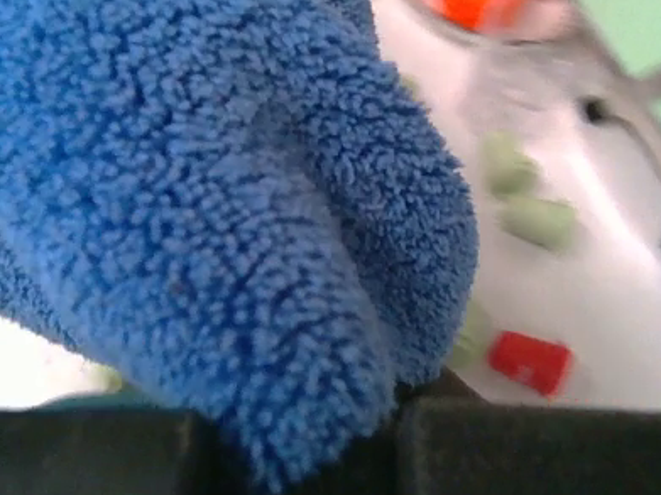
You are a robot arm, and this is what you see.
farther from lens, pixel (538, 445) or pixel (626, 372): pixel (626, 372)
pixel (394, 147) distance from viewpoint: 8.3 centimeters
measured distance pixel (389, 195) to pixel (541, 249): 40.6 centimeters
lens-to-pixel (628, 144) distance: 52.9 centimeters
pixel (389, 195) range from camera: 8.4 centimeters
